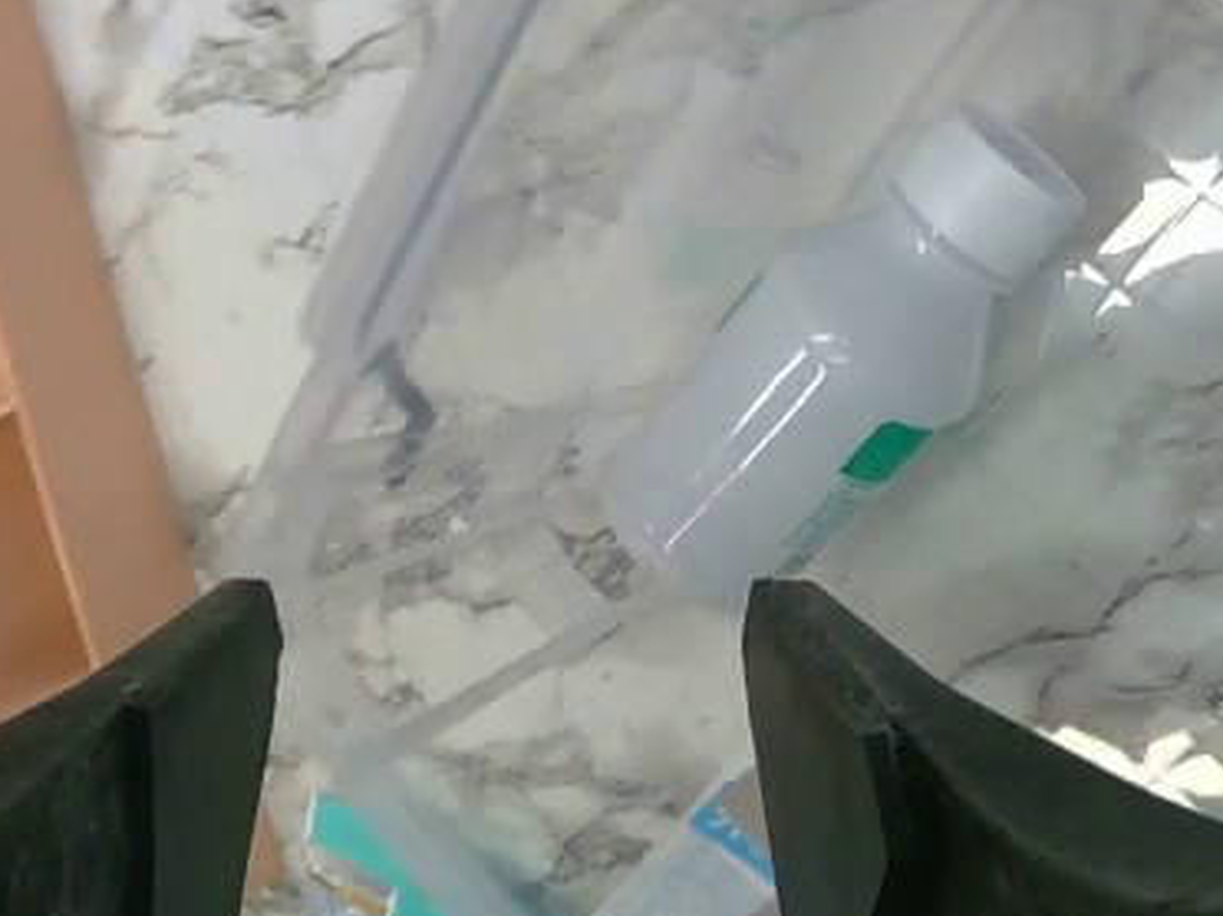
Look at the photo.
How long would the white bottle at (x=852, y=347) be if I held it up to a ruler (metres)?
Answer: 0.100 m
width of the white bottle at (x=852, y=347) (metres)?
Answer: 0.040 m
